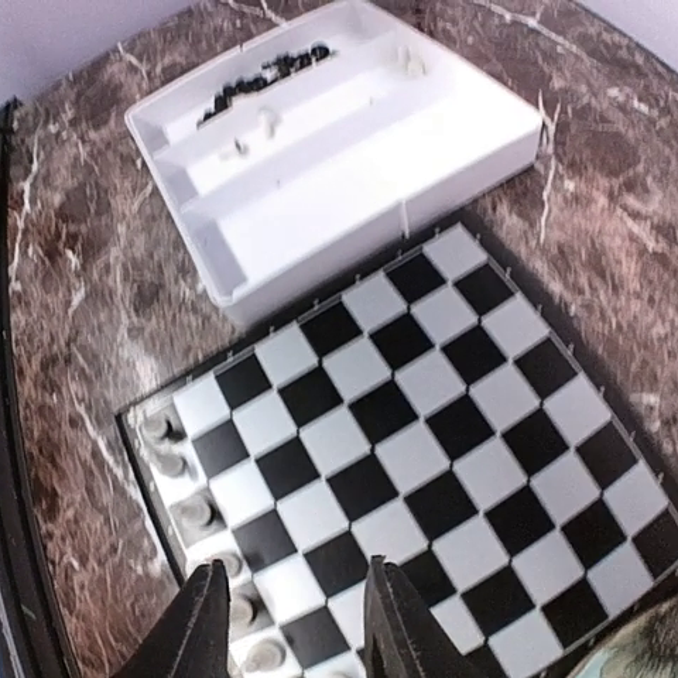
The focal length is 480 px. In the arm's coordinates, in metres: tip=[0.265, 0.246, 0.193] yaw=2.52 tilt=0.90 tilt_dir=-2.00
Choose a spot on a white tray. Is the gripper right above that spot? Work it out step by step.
White tray: pixel (394, 130)
Going straight down, the gripper lands at: (368, 563)
Offset right in the picture ≈ 0.043 m
Offset up in the picture ≈ 0.323 m
Picture right, in the arm's axes = (cos(yaw), sin(yaw)) = (cos(2.52), sin(2.52)) = (-0.813, 0.582)
Picture up, in the arm's axes = (-sin(yaw), cos(yaw)) = (-0.582, -0.813)
Move = offset right × picture right + offset up × picture up = 0.043 × (-0.813, 0.582) + 0.323 × (-0.582, -0.813) = (-0.223, -0.238) m
Target = tip + move = (0.265, 0.246) + (-0.223, -0.238) = (0.042, 0.008) m
Distance to move = √((-0.223)² + (-0.238)²) = 0.326 m
Lined up (within 0.02 m)? 0.326 ≥ 0.02, so no
